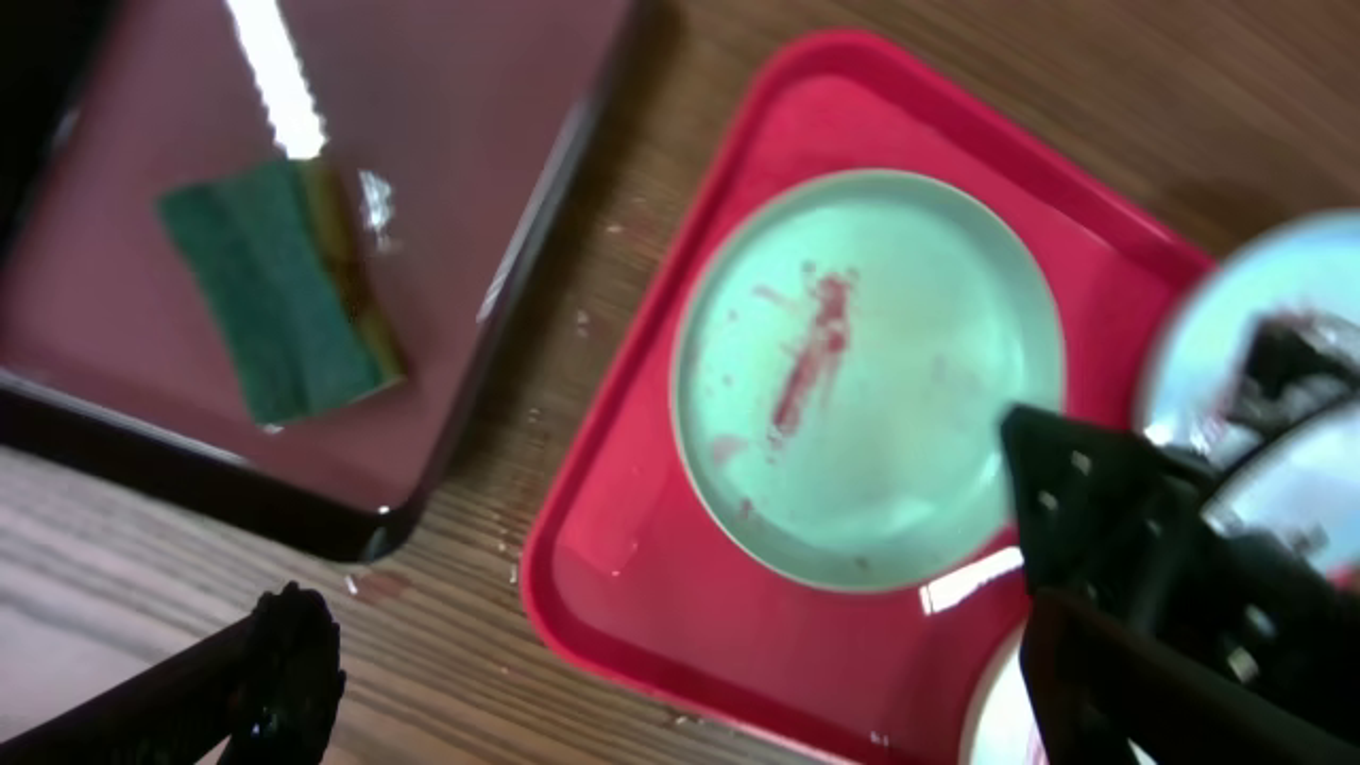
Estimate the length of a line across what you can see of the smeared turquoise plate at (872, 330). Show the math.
True span ≈ 18.8 cm
Edge pixels: (774, 568), (952, 187)
Apparent span = √((952 - 774)² + (568 - 187)²) = 421 px
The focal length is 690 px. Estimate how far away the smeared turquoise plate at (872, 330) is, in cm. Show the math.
Depth = focal length · true span / apparent span = 690 · 18.8 / 421 = 30.8 cm
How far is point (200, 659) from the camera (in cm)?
7.2
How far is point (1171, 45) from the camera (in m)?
0.34
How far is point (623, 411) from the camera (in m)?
0.30
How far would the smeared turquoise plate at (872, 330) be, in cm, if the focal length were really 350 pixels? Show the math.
Depth = focal length · true span / apparent span = 350 · 18.8 / 421 = 15.6 cm
